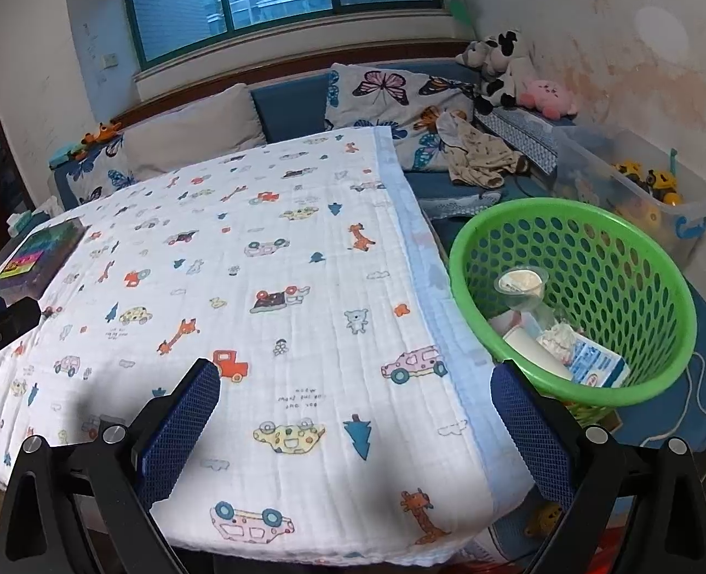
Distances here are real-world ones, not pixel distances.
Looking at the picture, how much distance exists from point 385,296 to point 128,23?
2570 millimetres

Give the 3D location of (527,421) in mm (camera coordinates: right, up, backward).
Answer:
(50, -39, -83)

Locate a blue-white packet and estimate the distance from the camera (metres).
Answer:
(599, 366), 0.301 metres

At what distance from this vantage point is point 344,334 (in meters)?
0.272

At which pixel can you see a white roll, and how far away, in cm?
(533, 347), 30.5 cm

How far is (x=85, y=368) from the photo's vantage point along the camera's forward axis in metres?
0.272

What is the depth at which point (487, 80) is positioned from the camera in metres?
1.175

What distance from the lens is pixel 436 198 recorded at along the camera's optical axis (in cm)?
98.8

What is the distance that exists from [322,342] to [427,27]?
2162 mm

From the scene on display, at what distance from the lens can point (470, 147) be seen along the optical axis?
1066mm

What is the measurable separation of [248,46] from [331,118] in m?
1.002

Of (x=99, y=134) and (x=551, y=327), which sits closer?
(x=551, y=327)

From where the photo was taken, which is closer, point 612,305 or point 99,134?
point 612,305

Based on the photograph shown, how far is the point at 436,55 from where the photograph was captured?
4.514ft

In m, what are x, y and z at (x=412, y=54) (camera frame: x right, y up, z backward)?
(0.297, 1.155, -1.377)

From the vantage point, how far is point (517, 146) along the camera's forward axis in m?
1.008

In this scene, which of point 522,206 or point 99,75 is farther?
point 99,75

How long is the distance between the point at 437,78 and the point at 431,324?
127.7 cm

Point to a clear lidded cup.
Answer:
(520, 282)

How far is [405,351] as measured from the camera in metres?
0.251

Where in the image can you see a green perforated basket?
(621, 265)
